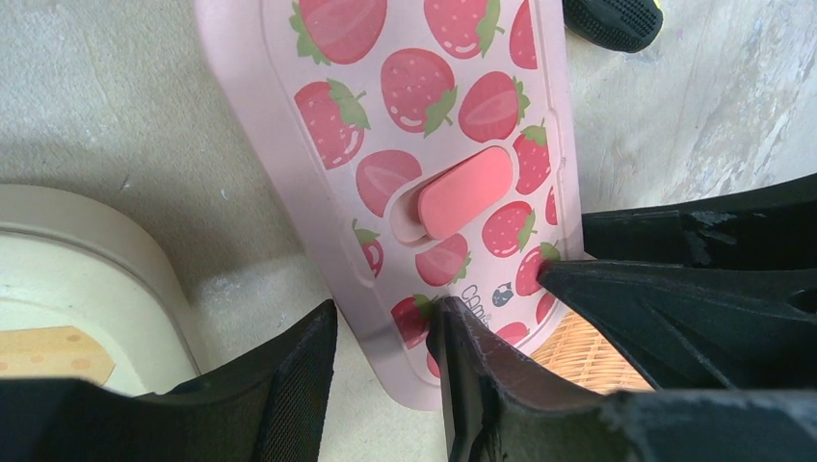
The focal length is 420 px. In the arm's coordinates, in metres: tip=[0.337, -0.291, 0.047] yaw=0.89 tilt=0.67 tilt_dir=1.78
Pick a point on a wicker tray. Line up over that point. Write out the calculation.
Wicker tray: pixel (577, 353)
Going straight down, the gripper lands at: (392, 302)
Error right in the image ≈ 0.159 m
Error up in the image ≈ -0.099 m
Image right, in the arm's axes = (cos(yaw), sin(yaw)) = (cos(0.89), sin(0.89)) = (0.629, 0.777)
Image up, in the arm's axes = (-sin(yaw), cos(yaw)) = (-0.777, 0.629)
Move = error right × image right + error up × image up = 0.159 × (0.629, 0.777) + (-0.099) × (-0.777, 0.629) = (0.177, 0.061) m
Target = tip + move = (0.337, -0.291) + (0.177, 0.061) = (0.514, -0.230) m
Distance to move = √(0.177² + 0.061²) = 0.187 m
Already lined up (within 0.02 m)? 0.187 ≥ 0.02, so no
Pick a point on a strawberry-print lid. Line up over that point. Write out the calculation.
Strawberry-print lid: pixel (379, 87)
Going straight down, the gripper lands at: (392, 302)
Error right in the image ≈ -0.010 m
Error up in the image ≈ 0.073 m
Image right, in the arm's axes = (cos(yaw), sin(yaw)) = (cos(0.89), sin(0.89)) = (0.629, 0.777)
Image up, in the arm's axes = (-sin(yaw), cos(yaw)) = (-0.777, 0.629)
Move = error right × image right + error up × image up = -0.010 × (0.629, 0.777) + 0.073 × (-0.777, 0.629) = (-0.063, 0.038) m
Target = tip + move = (0.337, -0.291) + (-0.063, 0.038) = (0.274, -0.253) m
Distance to move = √((-0.063)² + 0.038²) = 0.074 m
Already lined up (within 0.02 m)? 0.074 ≥ 0.02, so no
